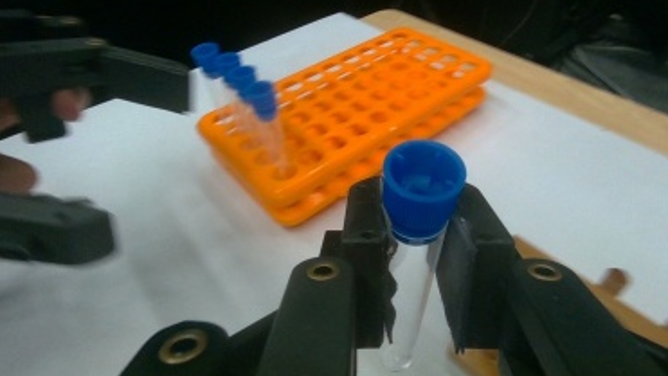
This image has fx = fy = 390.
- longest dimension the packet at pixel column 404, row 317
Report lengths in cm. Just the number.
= not visible
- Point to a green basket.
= green basket not found
